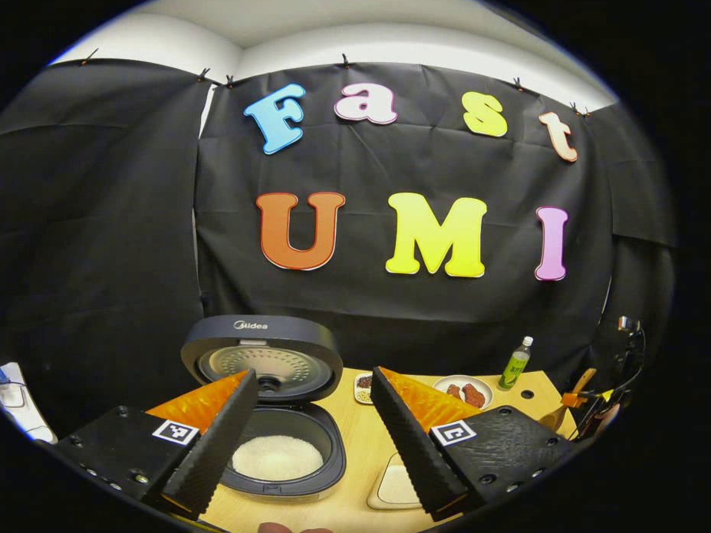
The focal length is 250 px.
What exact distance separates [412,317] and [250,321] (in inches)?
24.38

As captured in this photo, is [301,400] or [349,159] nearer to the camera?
[301,400]

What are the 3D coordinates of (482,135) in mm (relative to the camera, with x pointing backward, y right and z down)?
(-659, 464, -514)

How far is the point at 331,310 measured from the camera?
0.798 m

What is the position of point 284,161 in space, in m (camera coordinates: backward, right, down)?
(-0.759, -0.236, -0.420)

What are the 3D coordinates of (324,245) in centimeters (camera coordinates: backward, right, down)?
(-78.9, -10.1, -7.7)

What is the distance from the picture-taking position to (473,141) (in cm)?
66.8

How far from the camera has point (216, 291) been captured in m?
0.840

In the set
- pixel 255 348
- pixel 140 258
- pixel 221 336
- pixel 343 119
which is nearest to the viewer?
pixel 221 336

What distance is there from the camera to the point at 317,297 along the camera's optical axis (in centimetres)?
80.3

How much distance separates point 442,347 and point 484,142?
0.816 m

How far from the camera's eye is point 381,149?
717 mm

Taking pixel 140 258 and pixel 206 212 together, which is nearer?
pixel 140 258

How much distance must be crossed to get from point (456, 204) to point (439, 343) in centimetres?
52.4

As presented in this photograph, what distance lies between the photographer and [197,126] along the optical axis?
0.663 m

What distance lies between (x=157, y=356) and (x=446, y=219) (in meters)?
1.133

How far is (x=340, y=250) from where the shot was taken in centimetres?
78.1

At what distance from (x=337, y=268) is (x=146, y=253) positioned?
0.654m

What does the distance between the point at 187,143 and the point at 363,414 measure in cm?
115.5

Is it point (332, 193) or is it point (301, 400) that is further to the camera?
point (332, 193)

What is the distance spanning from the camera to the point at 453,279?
0.754m

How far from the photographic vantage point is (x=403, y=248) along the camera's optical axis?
2.495ft

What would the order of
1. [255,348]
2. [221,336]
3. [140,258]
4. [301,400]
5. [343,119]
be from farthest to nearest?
[343,119] > [140,258] > [301,400] > [255,348] > [221,336]
